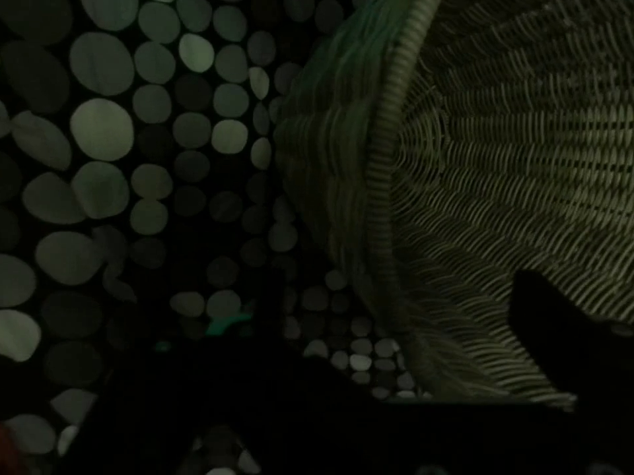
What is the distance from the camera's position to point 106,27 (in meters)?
0.333

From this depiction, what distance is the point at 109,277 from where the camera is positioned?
1.256 feet

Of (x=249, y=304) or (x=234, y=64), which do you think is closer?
(x=234, y=64)

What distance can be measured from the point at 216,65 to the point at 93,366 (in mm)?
265

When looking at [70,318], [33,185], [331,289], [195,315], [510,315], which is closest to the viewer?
[510,315]

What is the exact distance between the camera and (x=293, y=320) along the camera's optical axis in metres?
0.465

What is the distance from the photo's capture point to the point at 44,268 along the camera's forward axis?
0.362 m

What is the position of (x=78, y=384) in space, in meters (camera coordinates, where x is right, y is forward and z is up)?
(-0.197, 0.397, -0.122)

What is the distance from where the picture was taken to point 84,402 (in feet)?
1.325

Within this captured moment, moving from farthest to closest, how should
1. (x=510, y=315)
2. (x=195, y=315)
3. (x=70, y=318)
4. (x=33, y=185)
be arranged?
(x=195, y=315), (x=70, y=318), (x=33, y=185), (x=510, y=315)

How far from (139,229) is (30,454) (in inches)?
8.40

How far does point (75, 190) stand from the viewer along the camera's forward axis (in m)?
0.350

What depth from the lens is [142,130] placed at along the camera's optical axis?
36.2cm

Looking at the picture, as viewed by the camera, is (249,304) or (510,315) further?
(249,304)

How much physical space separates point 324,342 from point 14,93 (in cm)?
33.4

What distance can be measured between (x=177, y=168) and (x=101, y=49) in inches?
3.87

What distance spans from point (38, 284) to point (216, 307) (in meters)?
0.141

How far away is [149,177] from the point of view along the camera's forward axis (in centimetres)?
37.3

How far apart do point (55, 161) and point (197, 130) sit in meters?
0.105

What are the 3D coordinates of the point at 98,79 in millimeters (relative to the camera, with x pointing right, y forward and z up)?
(-154, 338, 111)

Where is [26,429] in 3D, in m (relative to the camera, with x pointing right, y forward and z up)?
(-0.239, 0.393, -0.158)

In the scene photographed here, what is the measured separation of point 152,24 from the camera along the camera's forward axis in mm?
349
